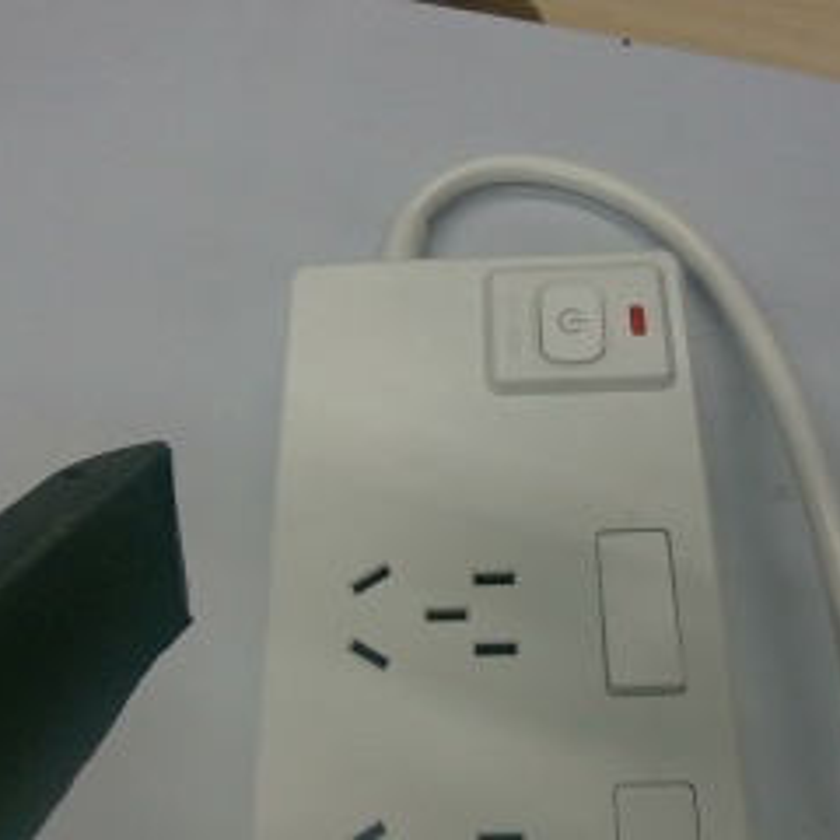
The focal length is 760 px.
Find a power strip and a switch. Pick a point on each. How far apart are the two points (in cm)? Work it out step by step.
Power strip: pixel (498, 698), depth ≈ 13.4 cm
Switch: pixel (635, 572), depth ≈ 14.0 cm
Difference in the image plane ≈ 3.3 cm
Depth difference = 14.0 - 13.4 = 0.6 cm
Straight-line distance = √(difference in the image plane² + depth difference²) = √(3.3² + 0.6²) = 3.4 cm
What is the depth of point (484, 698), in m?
0.134
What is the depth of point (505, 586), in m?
0.141
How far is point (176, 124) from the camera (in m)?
0.213
